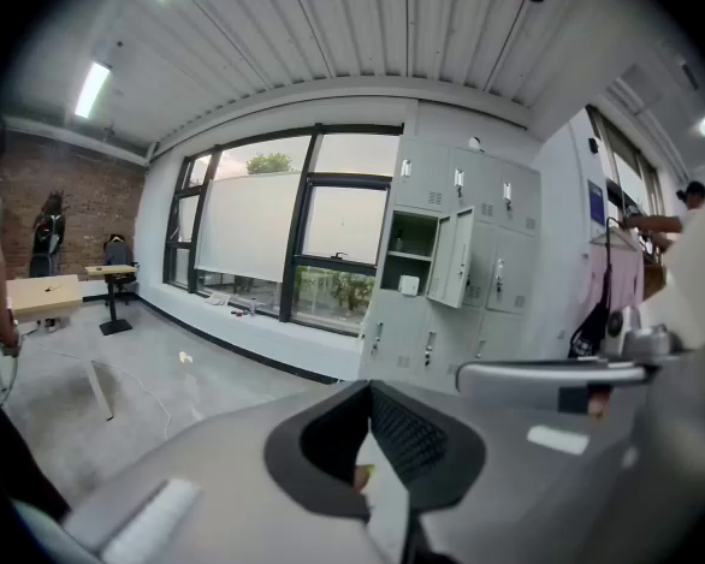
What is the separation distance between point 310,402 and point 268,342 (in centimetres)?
172.2

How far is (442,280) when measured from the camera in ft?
2.489

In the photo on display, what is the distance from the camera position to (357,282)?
1703mm

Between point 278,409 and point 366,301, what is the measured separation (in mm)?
1650

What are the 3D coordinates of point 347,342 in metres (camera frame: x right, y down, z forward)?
(-0.050, 0.526, 1.535)

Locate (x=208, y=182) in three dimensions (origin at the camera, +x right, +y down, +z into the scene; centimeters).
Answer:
(-201.8, -141.5, 202.9)

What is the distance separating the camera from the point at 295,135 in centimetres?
175.5

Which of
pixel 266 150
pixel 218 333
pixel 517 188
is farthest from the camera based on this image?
pixel 266 150

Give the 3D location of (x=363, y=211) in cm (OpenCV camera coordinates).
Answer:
(10.1, -65.5, 161.6)

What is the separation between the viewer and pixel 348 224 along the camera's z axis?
165.2 cm

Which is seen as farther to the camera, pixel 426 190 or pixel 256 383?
pixel 256 383

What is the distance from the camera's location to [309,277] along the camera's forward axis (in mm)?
1819

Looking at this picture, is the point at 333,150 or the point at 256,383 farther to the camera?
the point at 333,150

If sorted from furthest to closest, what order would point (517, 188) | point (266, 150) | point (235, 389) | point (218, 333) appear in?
1. point (266, 150)
2. point (218, 333)
3. point (235, 389)
4. point (517, 188)

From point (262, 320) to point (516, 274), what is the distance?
205.2cm

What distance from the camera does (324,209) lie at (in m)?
1.708

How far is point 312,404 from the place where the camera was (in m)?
0.070

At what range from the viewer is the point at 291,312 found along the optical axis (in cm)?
187.5

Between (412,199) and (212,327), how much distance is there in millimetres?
2226

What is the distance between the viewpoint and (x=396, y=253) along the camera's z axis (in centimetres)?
94.7

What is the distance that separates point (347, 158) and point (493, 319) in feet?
6.195

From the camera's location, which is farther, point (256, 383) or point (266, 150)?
point (266, 150)

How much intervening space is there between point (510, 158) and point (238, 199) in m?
2.621
